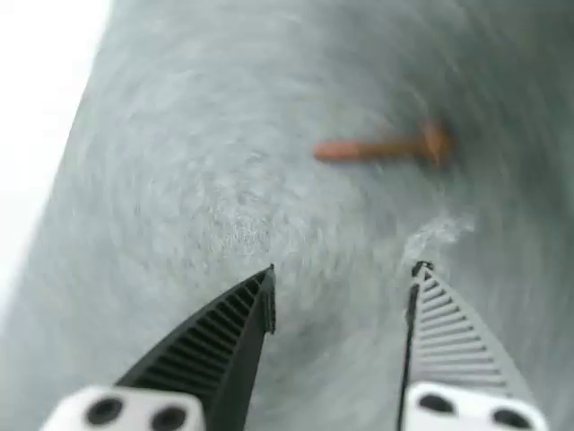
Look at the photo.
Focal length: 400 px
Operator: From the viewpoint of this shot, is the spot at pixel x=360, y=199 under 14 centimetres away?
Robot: Nope.
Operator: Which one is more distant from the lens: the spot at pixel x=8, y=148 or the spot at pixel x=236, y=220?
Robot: The spot at pixel x=8, y=148.
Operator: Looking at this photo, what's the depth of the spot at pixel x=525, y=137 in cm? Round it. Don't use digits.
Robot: Eighteen centimetres.
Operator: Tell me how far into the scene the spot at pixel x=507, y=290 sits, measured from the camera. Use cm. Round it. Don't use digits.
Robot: Nineteen centimetres.
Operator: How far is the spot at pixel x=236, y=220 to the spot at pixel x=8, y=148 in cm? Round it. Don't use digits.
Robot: Twenty-three centimetres.
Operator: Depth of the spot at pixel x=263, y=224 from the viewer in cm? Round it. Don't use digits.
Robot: Twenty-six centimetres.
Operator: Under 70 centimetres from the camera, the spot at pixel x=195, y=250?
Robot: Yep.
